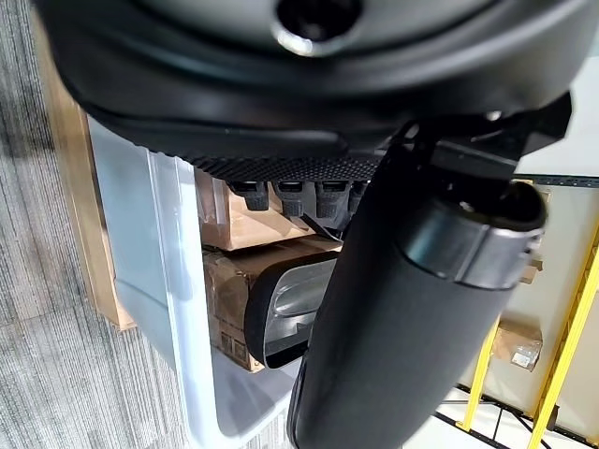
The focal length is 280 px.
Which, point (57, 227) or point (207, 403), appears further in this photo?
point (57, 227)

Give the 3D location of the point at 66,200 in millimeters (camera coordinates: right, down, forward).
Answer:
(-434, -60, 497)

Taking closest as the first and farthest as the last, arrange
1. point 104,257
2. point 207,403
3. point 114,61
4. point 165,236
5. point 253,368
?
point 114,61, point 165,236, point 207,403, point 253,368, point 104,257

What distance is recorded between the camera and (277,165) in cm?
9.4

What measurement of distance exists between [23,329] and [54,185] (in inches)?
10.12

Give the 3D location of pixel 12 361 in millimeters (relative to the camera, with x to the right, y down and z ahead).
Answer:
(-524, 221, 480)

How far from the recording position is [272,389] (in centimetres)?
37.1

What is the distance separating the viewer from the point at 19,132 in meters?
0.434

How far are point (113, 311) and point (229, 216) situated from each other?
12.58 inches

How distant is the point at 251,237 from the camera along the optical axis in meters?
0.372

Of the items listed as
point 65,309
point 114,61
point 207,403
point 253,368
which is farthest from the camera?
point 65,309

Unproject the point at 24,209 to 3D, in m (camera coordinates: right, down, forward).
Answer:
(-0.472, -0.042, 0.458)

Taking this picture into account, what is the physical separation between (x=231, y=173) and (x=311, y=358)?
65 mm

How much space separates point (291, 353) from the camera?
370 mm

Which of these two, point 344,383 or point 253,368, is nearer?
point 344,383

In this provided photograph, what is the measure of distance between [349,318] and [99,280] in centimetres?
59.0

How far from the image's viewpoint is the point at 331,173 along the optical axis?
0.103 metres

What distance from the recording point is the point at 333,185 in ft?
0.437

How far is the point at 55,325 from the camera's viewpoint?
0.521 metres

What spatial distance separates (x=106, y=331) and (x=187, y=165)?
579 millimetres

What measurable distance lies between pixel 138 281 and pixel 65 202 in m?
0.258

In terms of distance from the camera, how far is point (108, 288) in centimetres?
48.4

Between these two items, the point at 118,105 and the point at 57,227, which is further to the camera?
the point at 57,227
